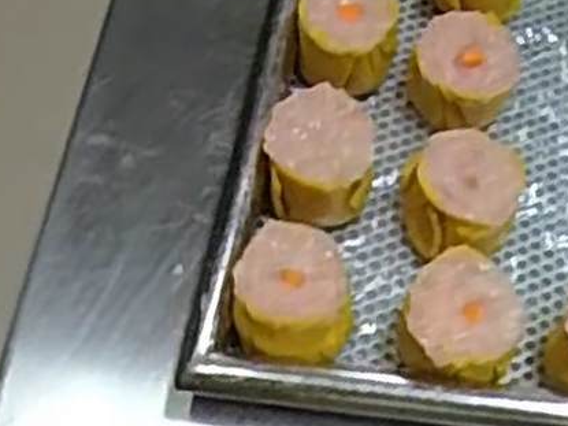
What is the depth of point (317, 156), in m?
0.325
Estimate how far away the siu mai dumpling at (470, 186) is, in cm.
34.1
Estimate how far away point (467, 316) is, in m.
0.298
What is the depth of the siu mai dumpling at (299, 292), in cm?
31.6
